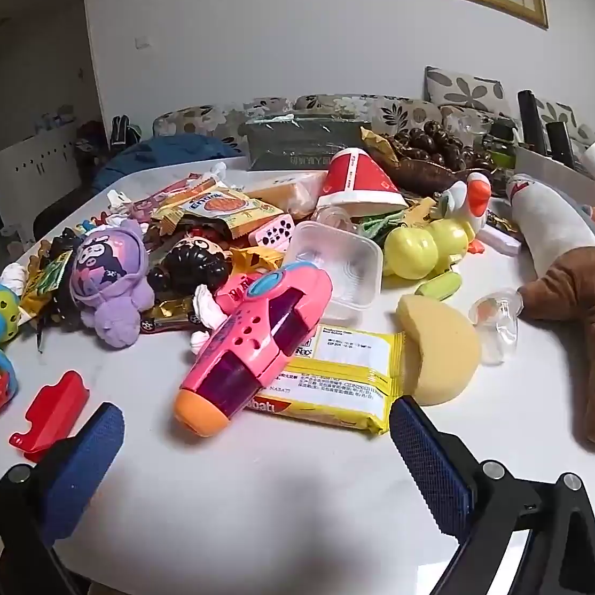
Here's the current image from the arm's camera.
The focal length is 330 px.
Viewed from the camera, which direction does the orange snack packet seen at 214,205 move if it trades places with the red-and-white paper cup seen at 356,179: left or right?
Right.

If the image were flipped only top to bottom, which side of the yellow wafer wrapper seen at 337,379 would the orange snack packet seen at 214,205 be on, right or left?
Left.

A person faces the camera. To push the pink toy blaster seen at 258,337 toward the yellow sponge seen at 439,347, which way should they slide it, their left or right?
Left.

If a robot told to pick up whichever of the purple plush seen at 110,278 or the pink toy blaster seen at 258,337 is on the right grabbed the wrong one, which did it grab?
The purple plush.

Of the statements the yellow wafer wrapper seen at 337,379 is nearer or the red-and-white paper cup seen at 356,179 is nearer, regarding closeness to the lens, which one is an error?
The red-and-white paper cup is nearer.

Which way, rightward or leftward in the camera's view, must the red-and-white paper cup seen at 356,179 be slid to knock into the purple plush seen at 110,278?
Leftward.

